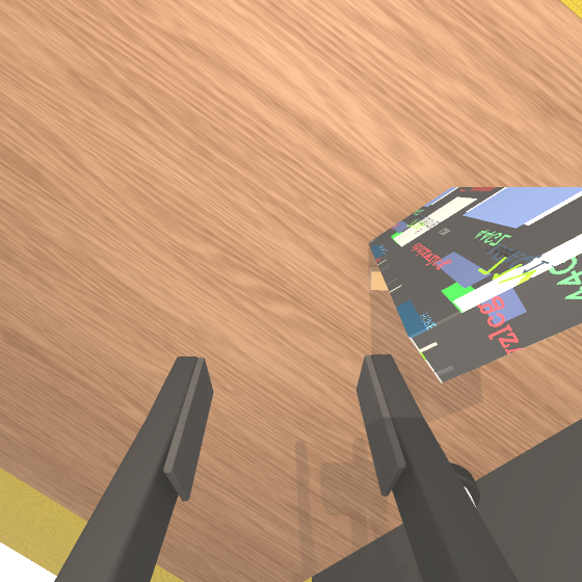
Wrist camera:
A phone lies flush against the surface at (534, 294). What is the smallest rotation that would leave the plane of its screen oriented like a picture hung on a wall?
About 90°
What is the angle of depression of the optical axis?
About 67°
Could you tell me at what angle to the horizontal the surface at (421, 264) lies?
About 90°
